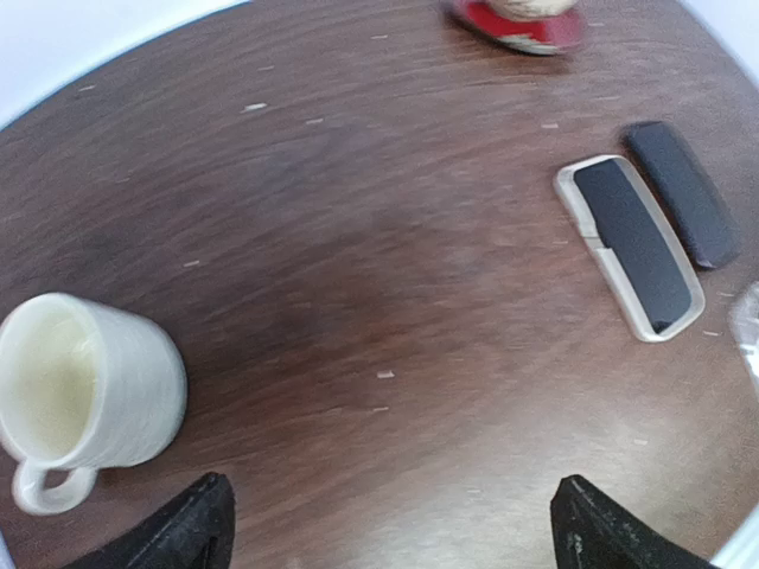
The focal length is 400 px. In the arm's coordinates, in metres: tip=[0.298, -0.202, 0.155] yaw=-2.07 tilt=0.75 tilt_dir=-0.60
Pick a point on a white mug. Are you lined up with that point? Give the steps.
White mug: at (69, 417)
Going straight down, the gripper lands at: (372, 457)
Offset right in the image ≈ -0.209 m
Offset up in the image ≈ 0.005 m
Image right, in the arm's axes = (cos(yaw), sin(yaw)) = (cos(-2.07), sin(-2.07)) = (-0.479, -0.878)
Image up, in the arm's axes = (-sin(yaw), cos(yaw)) = (0.878, -0.479)
Move = offset right × image right + offset up × image up = -0.209 × (-0.479, -0.878) + 0.005 × (0.878, -0.479) = (0.105, 0.181) m
Goal = tip + move = (0.298, -0.202) + (0.105, 0.181) = (0.403, -0.021) m
Length of the move = √(0.105² + 0.181²) = 0.209 m
Lined up (within 0.02 m)? 0.209 ≥ 0.02, so no
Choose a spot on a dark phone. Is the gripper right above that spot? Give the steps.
Dark phone: at (625, 225)
Going straight down, the gripper lands at: (372, 457)
Offset right in the image ≈ 0.194 m
Offset up in the image ≈ 0.160 m
Image right, in the arm's axes = (cos(yaw), sin(yaw)) = (cos(-2.07), sin(-2.07)) = (-0.479, -0.878)
Image up, in the arm's axes = (-sin(yaw), cos(yaw)) = (0.878, -0.479)
Move = offset right × image right + offset up × image up = 0.194 × (-0.479, -0.878) + 0.160 × (0.878, -0.479) = (0.048, -0.247) m
Goal = tip + move = (0.298, -0.202) + (0.048, -0.247) = (0.346, -0.449) m
Length of the move = √(0.048² + (-0.247)²) = 0.252 m
Lined up (within 0.02 m)? 0.252 ≥ 0.02, so no
